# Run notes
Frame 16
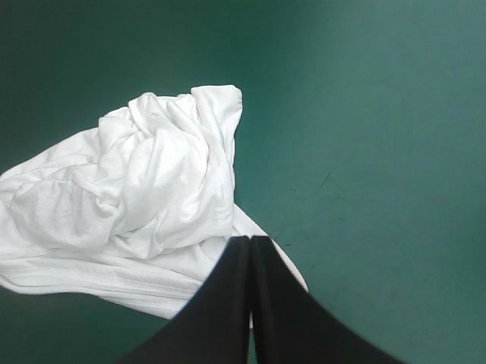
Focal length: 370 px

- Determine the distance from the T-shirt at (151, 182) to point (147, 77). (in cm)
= 16.9
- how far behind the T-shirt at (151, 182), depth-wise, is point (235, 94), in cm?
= 8.0
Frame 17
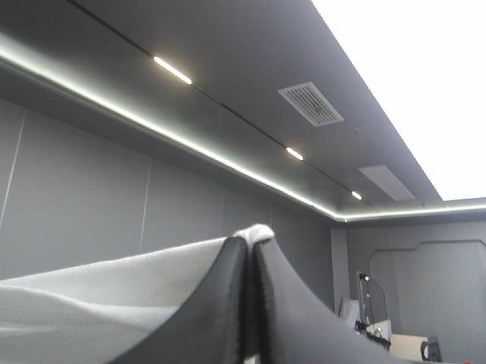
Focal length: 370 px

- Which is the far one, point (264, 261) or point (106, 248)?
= point (106, 248)
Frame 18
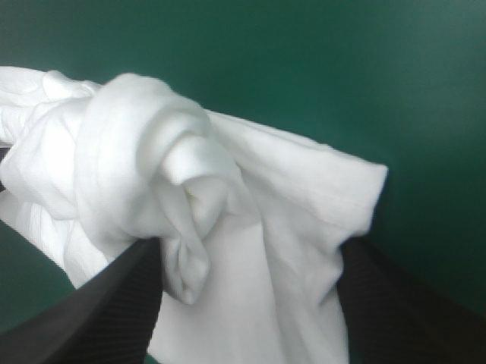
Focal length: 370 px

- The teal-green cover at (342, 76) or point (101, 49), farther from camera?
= point (101, 49)
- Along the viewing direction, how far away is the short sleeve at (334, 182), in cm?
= 11.0
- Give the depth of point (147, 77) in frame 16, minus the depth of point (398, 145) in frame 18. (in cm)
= 35.5
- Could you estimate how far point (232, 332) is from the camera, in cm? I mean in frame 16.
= 6.9
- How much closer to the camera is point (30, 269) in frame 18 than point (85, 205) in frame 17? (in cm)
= 186.8
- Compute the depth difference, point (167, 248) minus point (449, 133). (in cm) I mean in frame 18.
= 2.7
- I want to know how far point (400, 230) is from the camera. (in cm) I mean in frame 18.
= 10.6
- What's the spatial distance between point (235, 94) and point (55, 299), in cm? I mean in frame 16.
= 28.1
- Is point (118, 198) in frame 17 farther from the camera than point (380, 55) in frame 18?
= Yep.
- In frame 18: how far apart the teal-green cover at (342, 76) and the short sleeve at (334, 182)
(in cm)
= 3.1
